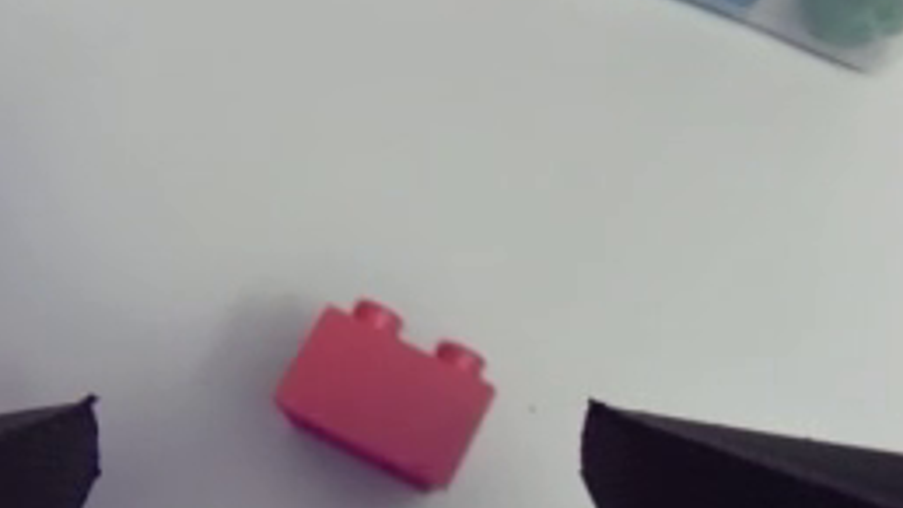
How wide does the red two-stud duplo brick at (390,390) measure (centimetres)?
2.0 centimetres
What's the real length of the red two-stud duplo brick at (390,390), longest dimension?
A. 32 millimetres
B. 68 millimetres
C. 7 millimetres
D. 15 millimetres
A
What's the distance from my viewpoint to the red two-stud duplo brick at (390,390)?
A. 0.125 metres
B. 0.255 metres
A
